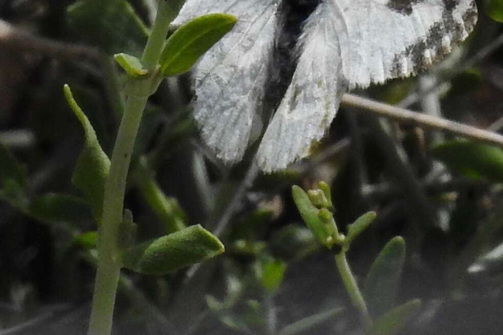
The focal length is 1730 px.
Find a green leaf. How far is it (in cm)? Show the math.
Location: (90, 162)
Opposite edges: (66, 84), (100, 221)
Apparent size = √((100 - 66)² + (221 - 84)²) = 141 px
Physical size ≈ 1.4 cm
Distance = focal length × physical size / apparent size = 1730 × 1.4 / 141 = 17.2 cm
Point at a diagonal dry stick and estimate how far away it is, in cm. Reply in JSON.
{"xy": [488, 137], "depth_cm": 20.8}
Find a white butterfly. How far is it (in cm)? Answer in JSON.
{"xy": [293, 24], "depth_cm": 20.6}
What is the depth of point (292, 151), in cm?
18.7
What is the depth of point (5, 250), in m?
0.251
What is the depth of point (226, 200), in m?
0.220
